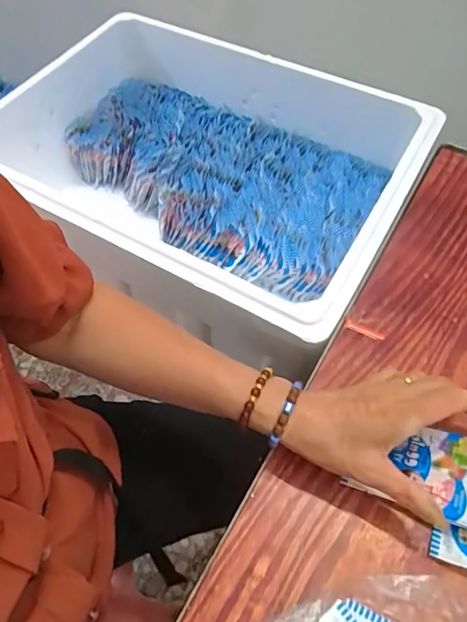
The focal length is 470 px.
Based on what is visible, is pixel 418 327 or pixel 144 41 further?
pixel 144 41

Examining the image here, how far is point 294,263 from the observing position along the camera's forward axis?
25.83 inches

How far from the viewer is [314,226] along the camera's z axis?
0.68 meters

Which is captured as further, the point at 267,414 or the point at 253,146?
the point at 253,146

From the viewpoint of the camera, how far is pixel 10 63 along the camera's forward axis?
100.1 centimetres

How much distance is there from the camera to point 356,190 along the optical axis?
71.2cm

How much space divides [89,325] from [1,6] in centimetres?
91.9

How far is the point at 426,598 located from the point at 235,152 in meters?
0.63

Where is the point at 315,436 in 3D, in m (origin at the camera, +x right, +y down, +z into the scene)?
(0.061, 0.093, 0.352)

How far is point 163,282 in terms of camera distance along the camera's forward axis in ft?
1.74

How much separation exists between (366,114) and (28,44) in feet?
2.43

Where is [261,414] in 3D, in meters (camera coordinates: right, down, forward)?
(0.022, 0.080, 0.365)

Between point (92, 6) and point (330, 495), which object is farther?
point (92, 6)

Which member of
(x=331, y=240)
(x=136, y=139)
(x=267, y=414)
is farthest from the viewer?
(x=136, y=139)

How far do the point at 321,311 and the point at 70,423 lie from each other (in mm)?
268

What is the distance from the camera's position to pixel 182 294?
52.9 cm

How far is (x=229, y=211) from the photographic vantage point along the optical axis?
2.308 ft

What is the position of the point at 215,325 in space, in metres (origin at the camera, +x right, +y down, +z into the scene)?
(-0.021, 0.016, 0.539)

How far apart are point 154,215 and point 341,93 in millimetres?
360

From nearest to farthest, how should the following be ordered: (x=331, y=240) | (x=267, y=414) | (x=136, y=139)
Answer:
1. (x=267, y=414)
2. (x=331, y=240)
3. (x=136, y=139)

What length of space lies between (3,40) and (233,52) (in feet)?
1.89

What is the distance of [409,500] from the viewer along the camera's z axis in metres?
0.34

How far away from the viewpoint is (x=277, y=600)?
1.163 feet
